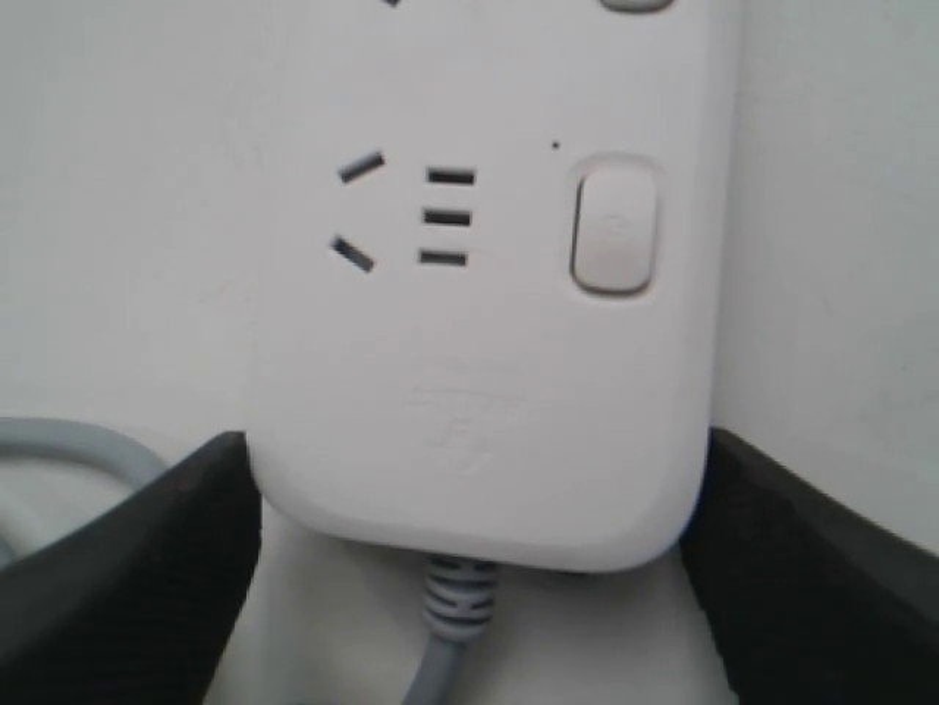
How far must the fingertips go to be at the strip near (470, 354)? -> Close to 32 millimetres.
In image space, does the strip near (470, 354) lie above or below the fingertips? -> The strip near (470, 354) appears above the fingertips in the picture.
